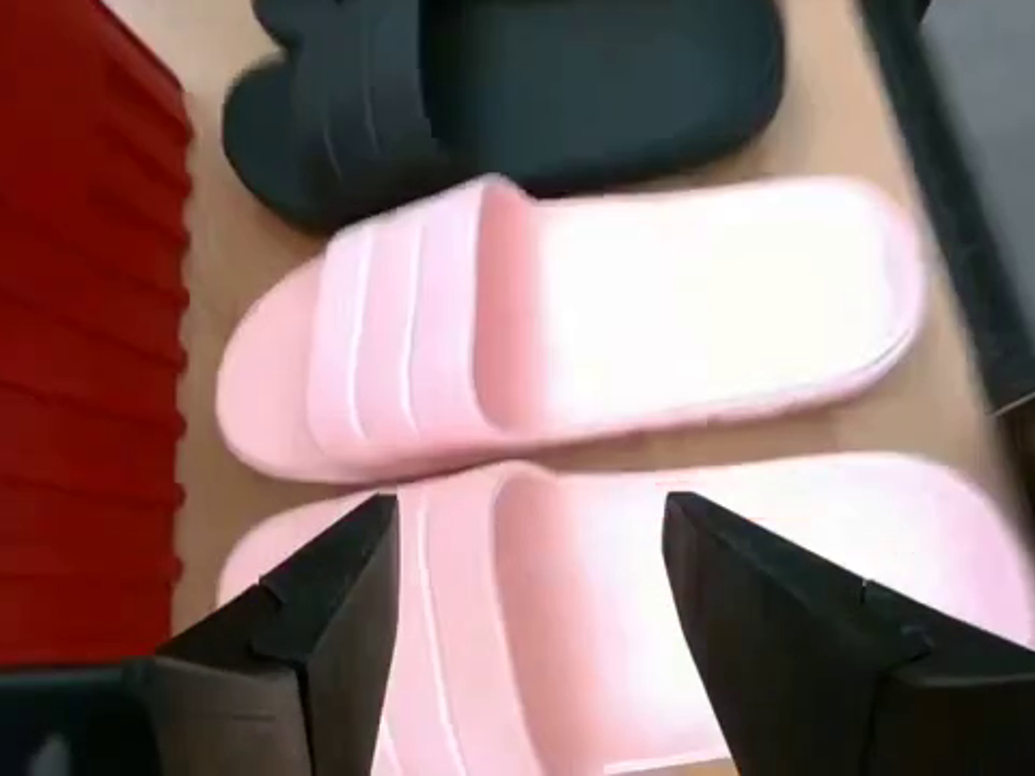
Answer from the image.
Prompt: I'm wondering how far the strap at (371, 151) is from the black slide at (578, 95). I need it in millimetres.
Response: about 85mm

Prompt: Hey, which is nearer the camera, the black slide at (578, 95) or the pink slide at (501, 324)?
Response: the pink slide

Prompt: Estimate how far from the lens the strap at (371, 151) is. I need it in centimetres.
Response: about 28.1cm

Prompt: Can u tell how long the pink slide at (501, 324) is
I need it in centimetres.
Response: about 25.4cm

